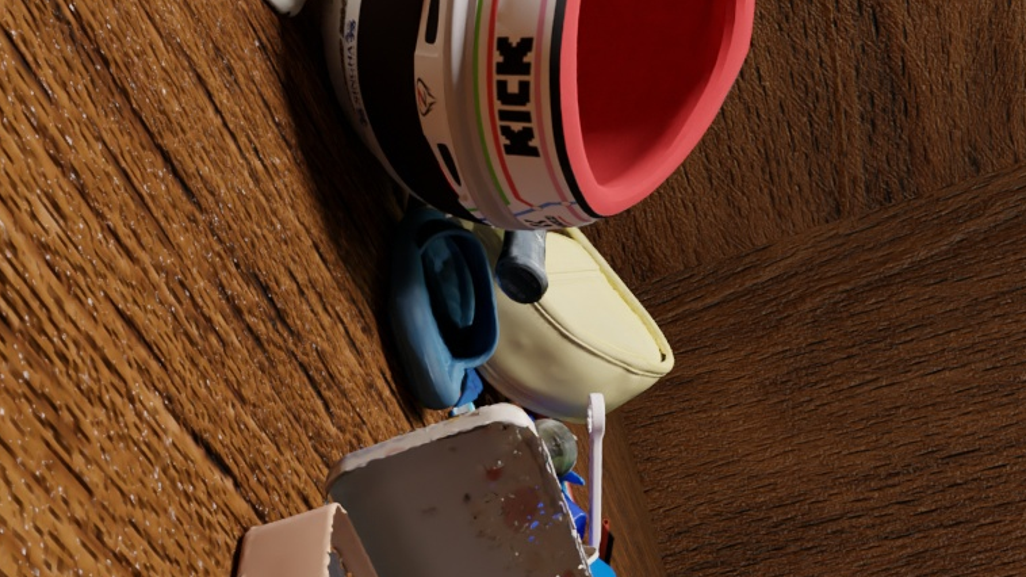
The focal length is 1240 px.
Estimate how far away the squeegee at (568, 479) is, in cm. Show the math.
Edge pixels: (565, 423), (602, 563)
Real span across the view ~ 10.3 cm
Span in the image = sqrt((602 - 565)**2 + (563 - 423)**2) = 145 px
Distance = focal length * real span / span in the image = 1240 * 10.3 / 145 = 88.1 cm
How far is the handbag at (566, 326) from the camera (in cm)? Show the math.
Edge pixels: (547, 237), (662, 377)
Real span across the view ~ 14.2 cm
Span in the image = sqrt((662 - 547)**2 + (377 - 237)**2) = 181 px
Distance = focal length * real span / span in the image = 1240 * 14.2 / 181 = 97.3 cm
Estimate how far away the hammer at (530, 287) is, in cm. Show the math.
Edge pixels: (522, 229), (558, 476)
Real span across the view ~ 22.3 cm
Span in the image = sqrt((558 - 522)**2 + (476 - 229)**2) = 250 px
Distance = focal length * real span / span in the image = 1240 * 22.3 / 250 = 110.6 cm
